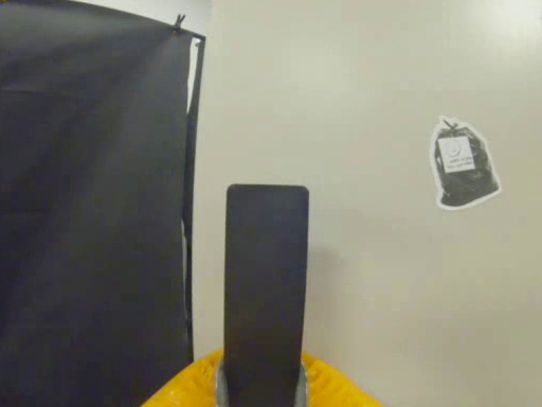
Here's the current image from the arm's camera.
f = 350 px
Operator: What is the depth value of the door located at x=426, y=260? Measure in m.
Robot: Maybe 0.154m.
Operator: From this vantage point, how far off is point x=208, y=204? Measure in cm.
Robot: Around 18.4cm.
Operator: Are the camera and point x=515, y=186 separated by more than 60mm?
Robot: Yes
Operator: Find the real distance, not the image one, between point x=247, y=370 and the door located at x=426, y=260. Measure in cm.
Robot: Best guess: 10.3cm.
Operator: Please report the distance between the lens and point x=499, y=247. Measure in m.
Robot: Approximately 0.144m.
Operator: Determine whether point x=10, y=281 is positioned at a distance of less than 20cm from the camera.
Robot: No
